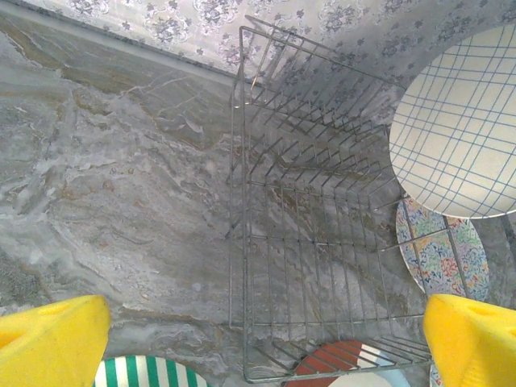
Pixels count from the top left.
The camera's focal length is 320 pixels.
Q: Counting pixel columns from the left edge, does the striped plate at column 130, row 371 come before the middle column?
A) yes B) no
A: A) yes
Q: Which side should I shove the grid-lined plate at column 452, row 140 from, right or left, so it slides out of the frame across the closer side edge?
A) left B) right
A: A) left
